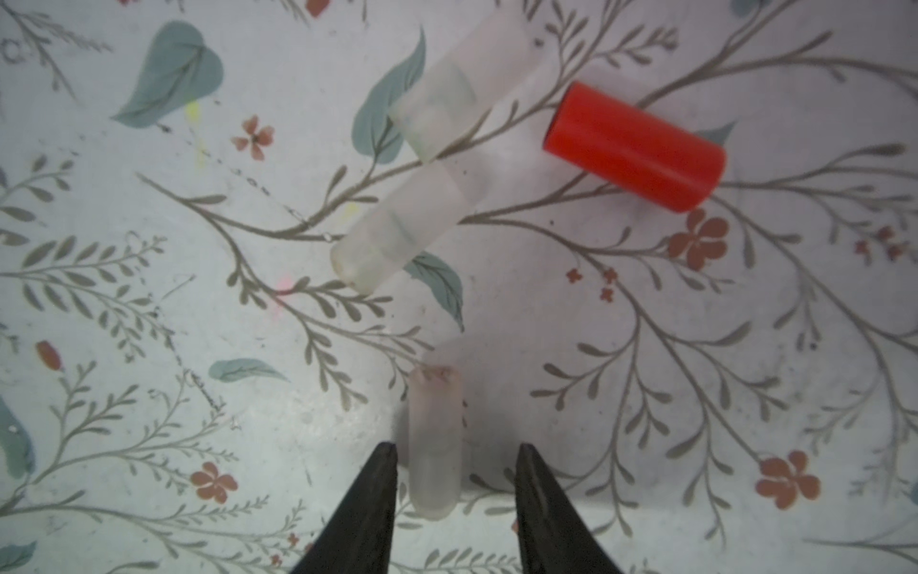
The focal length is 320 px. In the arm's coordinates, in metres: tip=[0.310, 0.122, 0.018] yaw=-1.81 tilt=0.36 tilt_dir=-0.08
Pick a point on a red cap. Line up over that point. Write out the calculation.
Red cap: at (633, 146)
Where the gripper would land: (453, 454)
Error right in the image ≈ 0.041 m
Error up in the image ≈ 0.081 m
Image right, in the arm's axes = (cos(yaw), sin(yaw)) = (cos(-1.81), sin(-1.81)) = (-0.237, -0.972)
Image up, in the arm's axes = (-sin(yaw), cos(yaw)) = (0.972, -0.237)
Move = error right × image right + error up × image up = 0.041 × (-0.237, -0.972) + 0.081 × (0.972, -0.237) = (0.069, -0.059) m
Goal = tip + move = (0.310, 0.122) + (0.069, -0.059) = (0.379, 0.063) m
Length of the move = √(0.069² + (-0.059)²) = 0.091 m
Lined up to begin with (within 0.02 m)? 0.091 ≥ 0.02, so no
